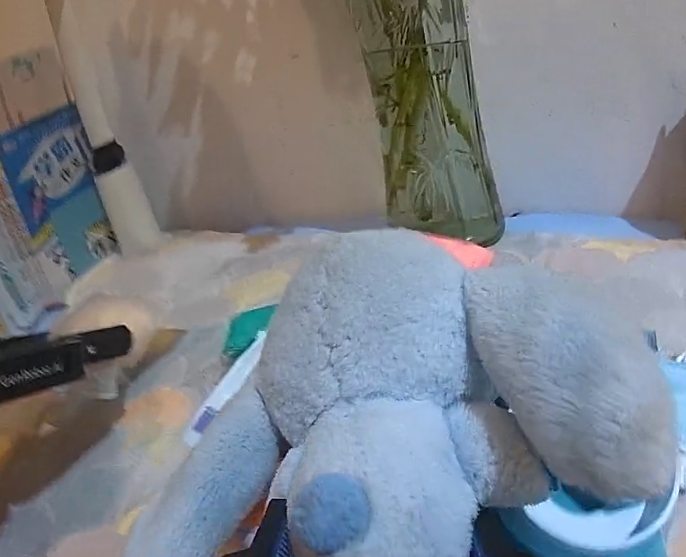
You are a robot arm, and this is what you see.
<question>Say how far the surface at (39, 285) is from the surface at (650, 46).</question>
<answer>The actual distance between the surface at (39, 285) and the surface at (650, 46) is close to 630mm.</answer>
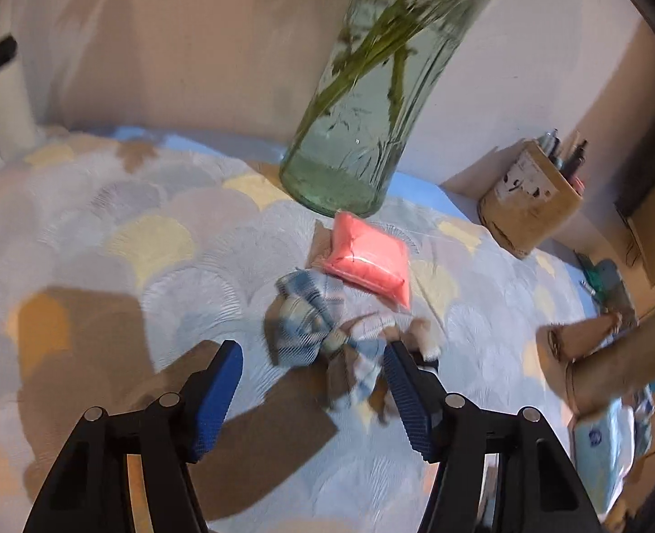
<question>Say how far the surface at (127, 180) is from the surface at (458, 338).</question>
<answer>The actual distance between the surface at (127, 180) and the surface at (458, 338) is close to 268mm.</answer>
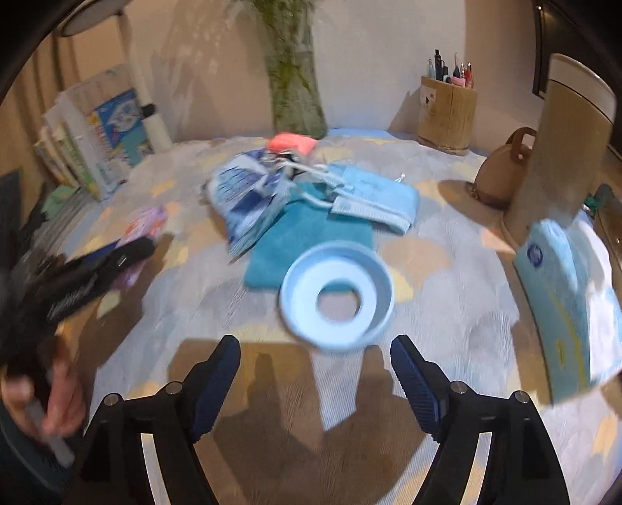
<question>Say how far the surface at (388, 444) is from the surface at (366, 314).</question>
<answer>The actual distance between the surface at (388, 444) and the surface at (366, 314) is close to 83mm.</answer>
